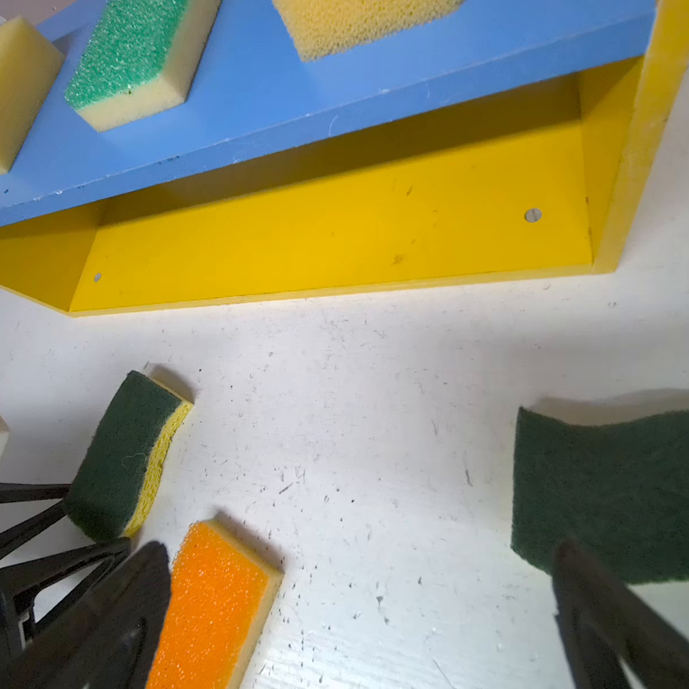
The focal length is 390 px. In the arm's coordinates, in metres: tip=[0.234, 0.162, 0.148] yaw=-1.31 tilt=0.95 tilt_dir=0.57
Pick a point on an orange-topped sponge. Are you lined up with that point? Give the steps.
Orange-topped sponge: pixel (223, 580)
Spot straight below the gripper: (455, 537)
Offset right in the picture ≈ -0.139 m
Offset up in the picture ≈ -0.023 m
Picture right, in the arm's axes = (cos(yaw), sin(yaw)) = (cos(-1.31), sin(-1.31)) = (0.258, -0.966)
Picture up, in the arm's axes = (-sin(yaw), cos(yaw)) = (0.966, 0.258)
Move = offset right × picture right + offset up × picture up = -0.139 × (0.258, -0.966) + (-0.023) × (0.966, 0.258) = (-0.058, 0.128) m
Goal = tip + move = (0.234, 0.162) + (-0.058, 0.128) = (0.176, 0.290) m
Length of the move = √((-0.058)² + 0.128²) = 0.141 m
Lined up (within 0.02 m)? 0.141 ≥ 0.02, so no
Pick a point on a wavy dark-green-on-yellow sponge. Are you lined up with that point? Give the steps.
Wavy dark-green-on-yellow sponge: pixel (682, 494)
Spot straight below the gripper: (455, 537)
Offset right in the picture ≈ 0.101 m
Offset up in the picture ≈ 0.017 m
Picture right, in the arm's axes = (cos(yaw), sin(yaw)) = (cos(-1.31), sin(-1.31)) = (0.258, -0.966)
Picture up, in the arm's axes = (-sin(yaw), cos(yaw)) = (0.966, 0.258)
Move = offset right × picture right + offset up × picture up = 0.101 × (0.258, -0.966) + 0.017 × (0.966, 0.258) = (0.042, -0.093) m
Goal = tip + move = (0.234, 0.162) + (0.042, -0.093) = (0.276, 0.069) m
Length of the move = √(0.042² + (-0.093)²) = 0.102 m
Lined up (within 0.02 m)? 0.102 ≥ 0.02, so no
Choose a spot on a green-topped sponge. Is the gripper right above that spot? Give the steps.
Green-topped sponge: pixel (142, 53)
Spot straight below the gripper: (455, 537)
Offset right in the picture ≈ -0.097 m
Offset up in the picture ≈ 0.196 m
Picture right, in the arm's axes = (cos(yaw), sin(yaw)) = (cos(-1.31), sin(-1.31)) = (0.258, -0.966)
Picture up, in the arm's axes = (-sin(yaw), cos(yaw)) = (0.966, 0.258)
Move = offset right × picture right + offset up × picture up = -0.097 × (0.258, -0.966) + 0.196 × (0.966, 0.258) = (0.164, 0.144) m
Goal = tip + move = (0.234, 0.162) + (0.164, 0.144) = (0.398, 0.306) m
Length of the move = √(0.164² + 0.144²) = 0.218 m
Lined up (within 0.02 m)? 0.218 ≥ 0.02, so no
